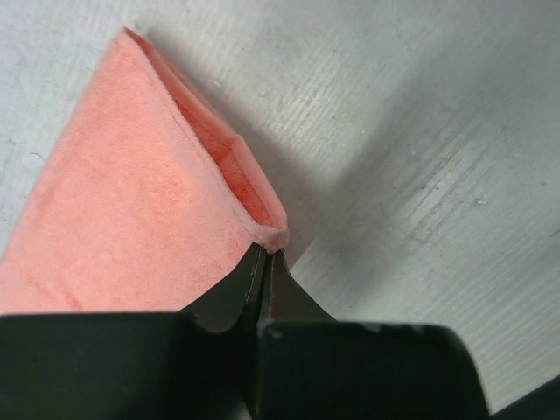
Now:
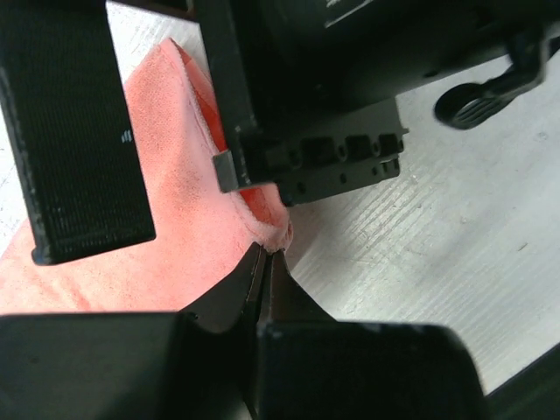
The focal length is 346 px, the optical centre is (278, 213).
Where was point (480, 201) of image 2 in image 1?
[500, 178]
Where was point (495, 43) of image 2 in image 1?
moved
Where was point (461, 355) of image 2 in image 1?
on the gripper
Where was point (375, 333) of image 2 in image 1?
on the gripper
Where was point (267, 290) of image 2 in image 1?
on the gripper
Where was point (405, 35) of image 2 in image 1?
moved
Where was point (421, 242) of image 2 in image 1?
[427, 229]
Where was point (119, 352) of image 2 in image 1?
on the gripper
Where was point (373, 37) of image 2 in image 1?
moved
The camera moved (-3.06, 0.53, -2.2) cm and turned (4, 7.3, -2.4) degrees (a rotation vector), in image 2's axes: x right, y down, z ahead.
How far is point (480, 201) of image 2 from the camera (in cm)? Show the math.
Match in image 1: (500, 178)
Lens distortion: small
With the camera's turn undone = (500, 178) rotated by (-4, -7.3, 2.4) degrees = (442, 212)
Disparity in x = 442 − 480 = -38 px
Pixels from centre = 442 − 278 = 164 px
Depth = (focal length × move right − pixels from centre × move ahead) / disparity = (346 × (-3.06) − 164 × (-2.2)) / (-38) = (-1058.76 − (-360.8)) / (-38) = -697.96 / (-38) = 18.4 cm
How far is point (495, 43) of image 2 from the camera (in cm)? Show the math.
Match in image 1: it moved, so can't triangulate
Depth ≈ 7.3 cm
